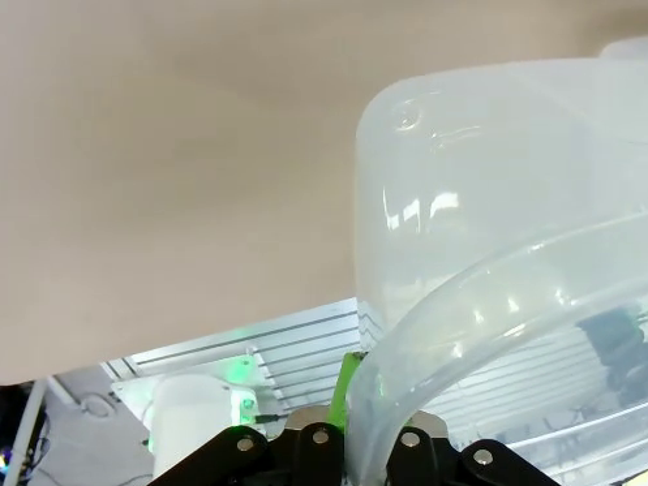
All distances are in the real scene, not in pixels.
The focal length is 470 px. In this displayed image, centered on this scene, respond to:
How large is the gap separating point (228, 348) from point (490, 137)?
48.5 centimetres

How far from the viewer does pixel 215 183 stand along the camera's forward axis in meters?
0.341

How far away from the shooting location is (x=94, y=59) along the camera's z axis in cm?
27.7

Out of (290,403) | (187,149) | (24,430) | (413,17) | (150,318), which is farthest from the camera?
(24,430)

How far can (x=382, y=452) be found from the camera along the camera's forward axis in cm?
10.3

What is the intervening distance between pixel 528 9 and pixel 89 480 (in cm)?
281.9

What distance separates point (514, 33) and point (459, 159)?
0.104 metres

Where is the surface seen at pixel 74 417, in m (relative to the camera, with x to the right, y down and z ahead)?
(-1.146, 0.778, 1.850)

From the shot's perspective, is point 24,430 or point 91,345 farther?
point 24,430

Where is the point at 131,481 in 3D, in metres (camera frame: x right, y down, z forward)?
(-1.059, 1.271, 2.185)

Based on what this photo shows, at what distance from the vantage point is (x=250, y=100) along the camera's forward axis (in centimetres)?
30.8

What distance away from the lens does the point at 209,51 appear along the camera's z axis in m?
0.285

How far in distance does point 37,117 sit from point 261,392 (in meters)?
0.528

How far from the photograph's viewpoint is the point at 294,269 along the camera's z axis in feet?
1.287

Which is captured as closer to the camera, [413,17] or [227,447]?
[227,447]

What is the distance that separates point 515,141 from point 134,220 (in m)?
0.284

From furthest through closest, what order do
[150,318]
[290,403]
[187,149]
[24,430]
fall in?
[24,430], [290,403], [150,318], [187,149]

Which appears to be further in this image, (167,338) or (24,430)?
(24,430)

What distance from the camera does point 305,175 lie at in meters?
0.344

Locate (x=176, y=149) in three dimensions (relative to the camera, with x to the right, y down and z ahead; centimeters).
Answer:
(-10.5, -6.7, 32.2)

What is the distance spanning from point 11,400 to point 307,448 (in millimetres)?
2148

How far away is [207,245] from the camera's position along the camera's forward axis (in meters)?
0.371

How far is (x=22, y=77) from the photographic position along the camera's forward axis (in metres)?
0.275
